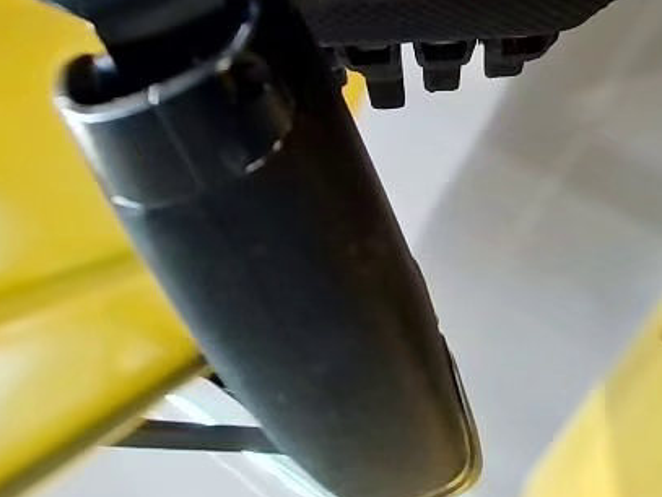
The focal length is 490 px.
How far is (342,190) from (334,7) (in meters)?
0.024

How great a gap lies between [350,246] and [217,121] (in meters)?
0.021

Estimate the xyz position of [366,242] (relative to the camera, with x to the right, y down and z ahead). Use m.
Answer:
(0.005, -0.001, 0.062)

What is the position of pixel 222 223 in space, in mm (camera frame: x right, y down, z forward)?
(-12, -3, 56)

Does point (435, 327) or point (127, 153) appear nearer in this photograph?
point (127, 153)

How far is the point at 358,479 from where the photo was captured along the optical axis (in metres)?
0.082

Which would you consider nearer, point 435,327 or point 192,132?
point 192,132

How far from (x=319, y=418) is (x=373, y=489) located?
0.068 feet

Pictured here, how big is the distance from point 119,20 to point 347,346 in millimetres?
46

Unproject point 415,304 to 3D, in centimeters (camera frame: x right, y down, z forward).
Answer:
(1.2, 0.8, 7.0)

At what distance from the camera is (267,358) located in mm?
67

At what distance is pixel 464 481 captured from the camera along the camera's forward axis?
0.089 metres

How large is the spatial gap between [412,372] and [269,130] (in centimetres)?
4.1

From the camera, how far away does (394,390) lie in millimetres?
72

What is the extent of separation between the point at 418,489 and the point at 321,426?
2.5cm

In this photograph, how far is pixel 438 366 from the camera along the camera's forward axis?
0.076 metres

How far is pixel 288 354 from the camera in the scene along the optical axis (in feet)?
0.219

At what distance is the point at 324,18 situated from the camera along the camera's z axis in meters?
0.064

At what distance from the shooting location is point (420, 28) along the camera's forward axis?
0.221 ft

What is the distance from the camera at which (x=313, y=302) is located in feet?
0.205
